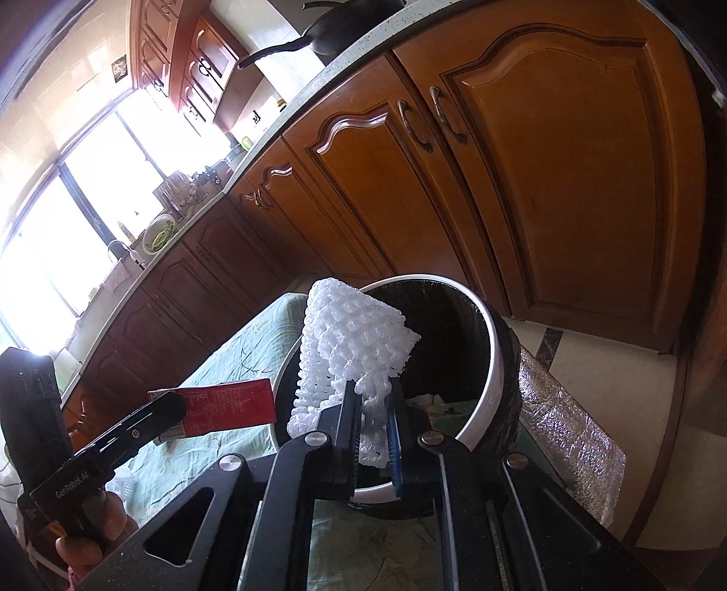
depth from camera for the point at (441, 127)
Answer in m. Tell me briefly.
The point at (441, 127) is at a depth of 0.397 metres.
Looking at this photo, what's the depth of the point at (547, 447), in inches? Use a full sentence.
From the lens, the point at (547, 447) is about 12.3 inches away.
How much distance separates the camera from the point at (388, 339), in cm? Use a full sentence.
The point at (388, 339) appears at a camera distance of 11.4 centimetres.
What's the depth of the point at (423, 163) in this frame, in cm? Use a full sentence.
The point at (423, 163) has a depth from the camera of 48.8 centimetres.
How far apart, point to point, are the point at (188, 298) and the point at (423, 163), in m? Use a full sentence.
The direct distance between the point at (188, 298) and the point at (423, 163) works out to 1.439 metres.
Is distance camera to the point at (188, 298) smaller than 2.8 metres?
Yes
